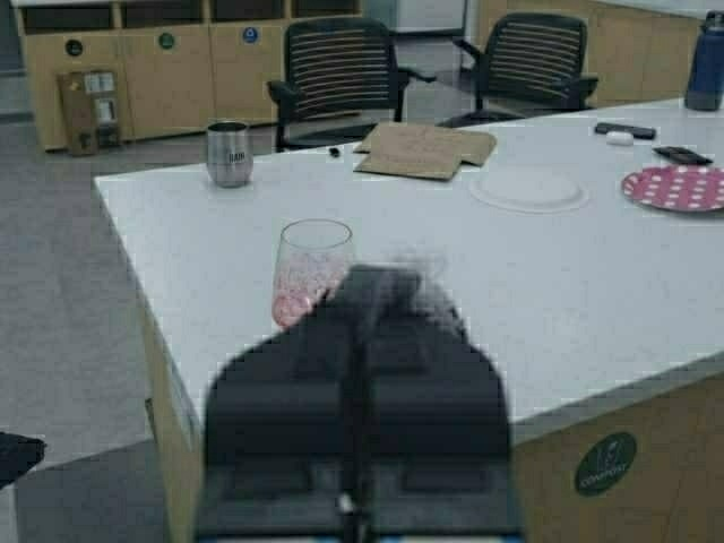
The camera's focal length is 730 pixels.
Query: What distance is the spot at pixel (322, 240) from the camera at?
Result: I'd estimate 64 centimetres.
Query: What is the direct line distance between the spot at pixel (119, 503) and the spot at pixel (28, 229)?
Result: It's about 190 centimetres.
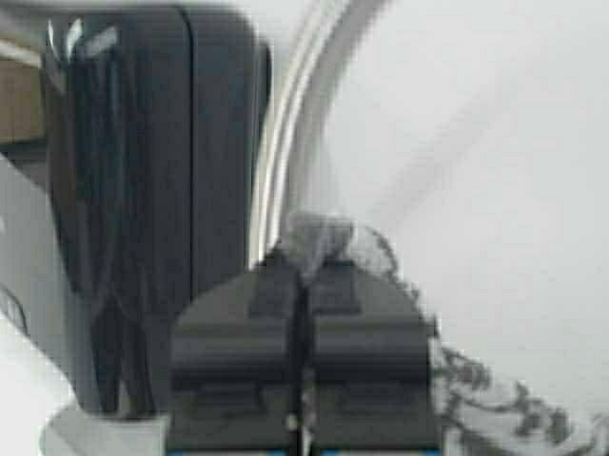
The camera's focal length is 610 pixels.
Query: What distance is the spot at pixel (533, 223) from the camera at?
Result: I'd estimate 31 centimetres.
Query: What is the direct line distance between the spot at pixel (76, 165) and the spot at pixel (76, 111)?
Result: It's about 3 centimetres.
